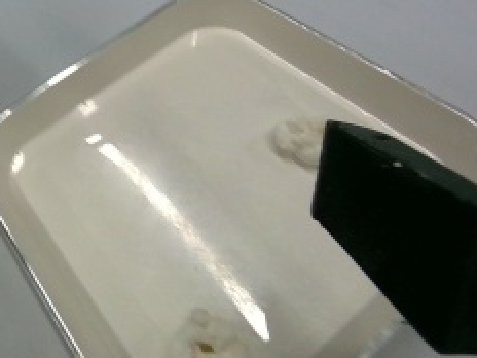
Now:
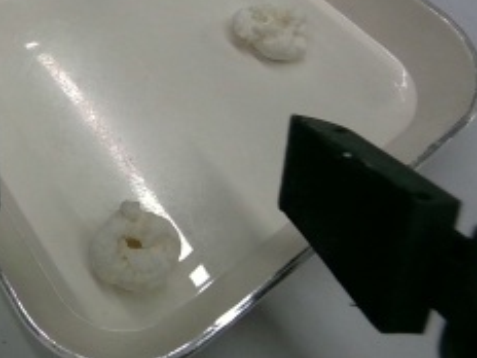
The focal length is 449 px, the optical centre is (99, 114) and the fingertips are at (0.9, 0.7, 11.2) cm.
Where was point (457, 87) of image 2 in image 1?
out of view
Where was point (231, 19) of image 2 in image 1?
[271, 133]
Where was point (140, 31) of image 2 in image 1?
[193, 147]
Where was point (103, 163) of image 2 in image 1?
[171, 271]
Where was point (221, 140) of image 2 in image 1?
[275, 245]
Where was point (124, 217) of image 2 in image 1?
[195, 323]
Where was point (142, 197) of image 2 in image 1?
[208, 303]
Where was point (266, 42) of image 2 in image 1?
[304, 152]
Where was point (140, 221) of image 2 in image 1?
[210, 327]
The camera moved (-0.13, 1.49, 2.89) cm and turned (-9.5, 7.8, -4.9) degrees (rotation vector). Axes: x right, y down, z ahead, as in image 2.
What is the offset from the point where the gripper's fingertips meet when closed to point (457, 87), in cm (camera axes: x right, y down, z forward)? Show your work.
In image 1: out of view, so can't triangulate
Depth by eye ≈ 12.8 cm
Right of the camera = (x - centre x) · depth / focal length = (457 - 99) · 12.8 / 449 = 10.2 cm
Down from the camera = (y - centre y) · depth / focal length = (87 - 114) · 12.8 / 449 = -0.8 cm
Offset = (right, down, depth) - fingertips = (10.2, -0.8, 12.8) - (0.9, 0.7, 11.2) = (9.3, -1.5, 1.6) cm
Would the fingertips close on that exact spot? no
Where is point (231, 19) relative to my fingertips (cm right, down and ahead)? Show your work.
In image 1: (271, 133)
Lens distortion: small
Without the rotation = (271, 133) rotated by (9.5, -7.8, 4.9) degrees = (205, 71)
Shift in y = 71 - 19 = 52 px
Pixels from centre = 71 - 114 = -43 px
Depth = (focal length · move down - pixels from centre · move ahead) / shift = (449 · 1.49 - (-43) · 2.89) / 52 = (669.01 - (-124.27)) / 52 = 793.28 / 52 = 15.3 cm
Right of the camera = (x - centre x) · depth / focal length = (231 - 99) · 15.3 / 449 = 4.5 cm
Down from the camera = (y - centre y) · depth / focal length = (19 - 114) · 15.3 / 449 = -3.2 cm
Offset = (right, down, depth) - fingertips = (4.5, -3.2, 15.3) - (0.9, 0.7, 11.2) = (3.6, -3.9, 4.1) cm
Would the fingertips close on that exact spot? no
